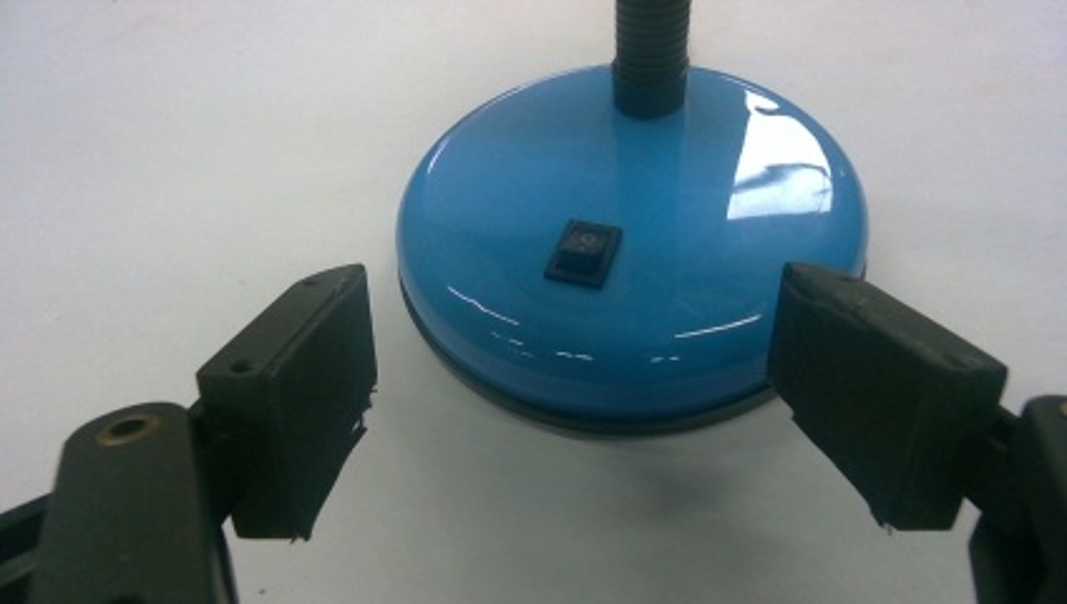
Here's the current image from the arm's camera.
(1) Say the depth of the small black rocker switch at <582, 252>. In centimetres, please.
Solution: The depth is 14.1 cm.
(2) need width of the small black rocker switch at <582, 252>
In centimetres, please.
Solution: I'd estimate 1.4 cm.
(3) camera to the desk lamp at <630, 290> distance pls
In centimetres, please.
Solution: That's 13.7 cm.
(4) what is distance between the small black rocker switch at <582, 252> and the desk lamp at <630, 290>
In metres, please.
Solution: ~0.016 m
